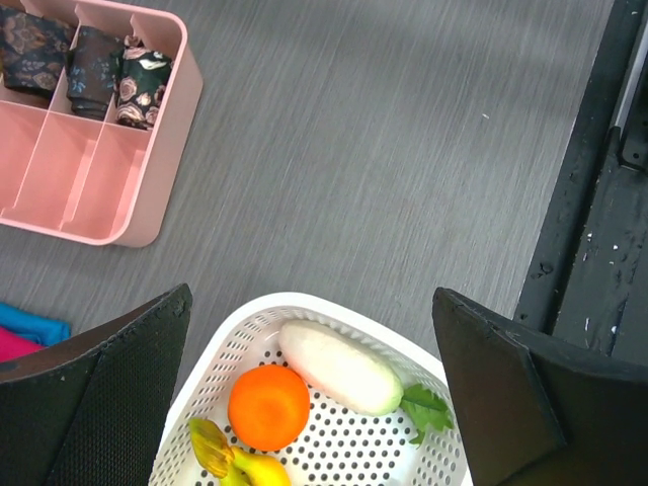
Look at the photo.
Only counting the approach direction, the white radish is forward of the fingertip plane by 6.4 centimetres.
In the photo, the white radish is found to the right of the gripper.
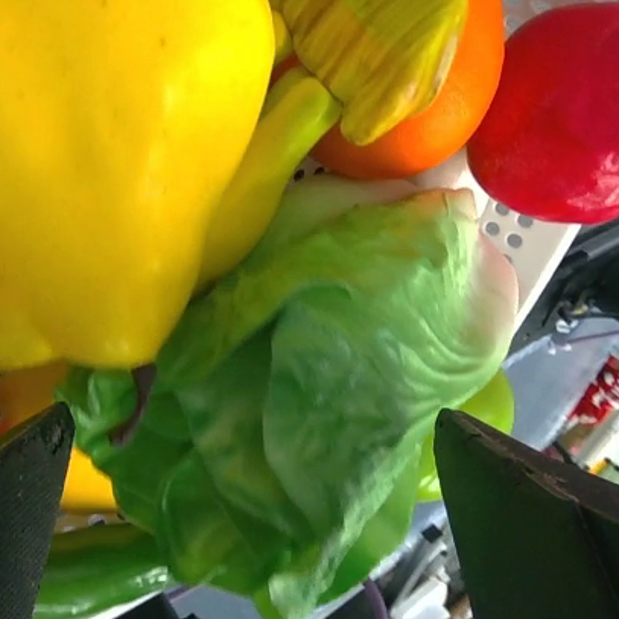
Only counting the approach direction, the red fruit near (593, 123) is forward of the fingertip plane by 8.7 centimetres.
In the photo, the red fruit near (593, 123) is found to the right of the gripper.
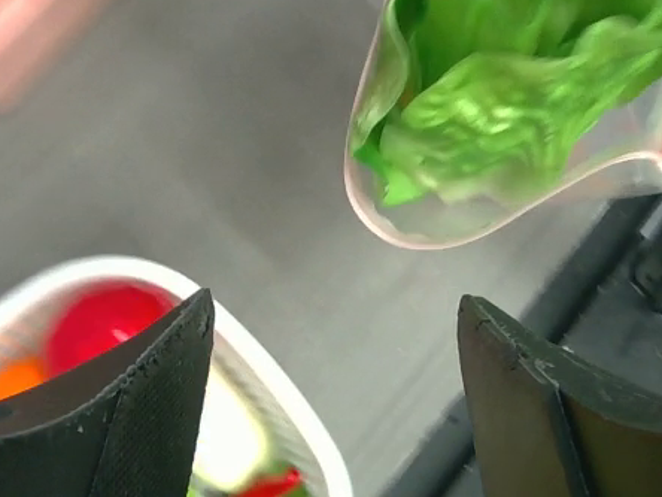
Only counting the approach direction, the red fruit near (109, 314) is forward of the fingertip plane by 8.2 centimetres.
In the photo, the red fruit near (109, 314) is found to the left of the gripper.
